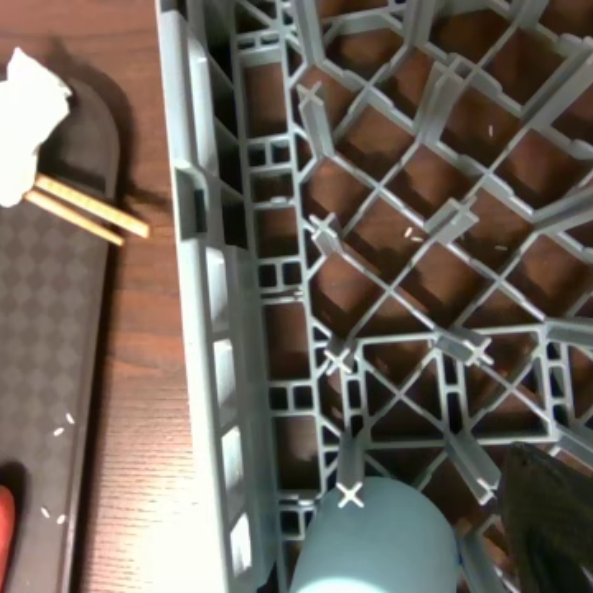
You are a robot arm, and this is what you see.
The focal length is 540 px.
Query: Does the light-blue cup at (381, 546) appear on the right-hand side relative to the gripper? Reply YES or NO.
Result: YES
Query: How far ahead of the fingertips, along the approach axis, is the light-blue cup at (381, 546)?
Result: approx. 3.1in
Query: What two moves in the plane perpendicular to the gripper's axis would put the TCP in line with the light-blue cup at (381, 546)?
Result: right by 2.0in, then down by 4.2in
